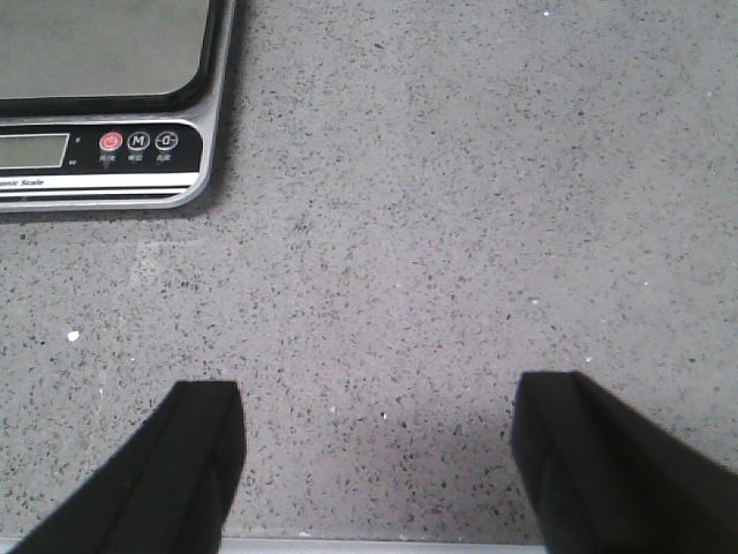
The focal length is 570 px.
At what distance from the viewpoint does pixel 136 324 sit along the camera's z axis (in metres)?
0.28

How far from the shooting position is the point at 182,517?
7.2cm

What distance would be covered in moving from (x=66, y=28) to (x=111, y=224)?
0.12 meters

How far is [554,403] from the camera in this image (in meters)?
0.10

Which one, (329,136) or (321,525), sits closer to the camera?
(321,525)

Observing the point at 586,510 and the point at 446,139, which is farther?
the point at 446,139

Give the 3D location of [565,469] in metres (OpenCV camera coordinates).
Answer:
(0.029, 0.029, 0.082)

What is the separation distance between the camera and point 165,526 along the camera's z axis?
70mm

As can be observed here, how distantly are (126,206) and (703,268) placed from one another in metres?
0.29

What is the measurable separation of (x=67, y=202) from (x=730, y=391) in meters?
0.32

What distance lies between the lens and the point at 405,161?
0.31 m

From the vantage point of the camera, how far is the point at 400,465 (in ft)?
0.80

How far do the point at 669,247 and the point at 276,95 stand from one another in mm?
230

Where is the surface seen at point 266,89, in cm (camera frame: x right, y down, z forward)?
(-5.9, -10.4, 34.1)

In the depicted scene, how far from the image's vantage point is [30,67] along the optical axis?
30.9cm

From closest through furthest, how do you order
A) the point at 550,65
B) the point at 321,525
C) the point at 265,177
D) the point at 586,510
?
the point at 586,510 → the point at 321,525 → the point at 265,177 → the point at 550,65

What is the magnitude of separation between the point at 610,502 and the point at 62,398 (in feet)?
0.84

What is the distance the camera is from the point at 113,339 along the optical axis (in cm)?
27.4

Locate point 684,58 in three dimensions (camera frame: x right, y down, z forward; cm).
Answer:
(18.8, -12.1, 33.8)

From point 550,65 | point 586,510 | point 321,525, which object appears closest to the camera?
point 586,510

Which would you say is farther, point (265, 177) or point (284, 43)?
point (284, 43)

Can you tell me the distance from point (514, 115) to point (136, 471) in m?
0.29

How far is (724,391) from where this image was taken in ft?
0.82
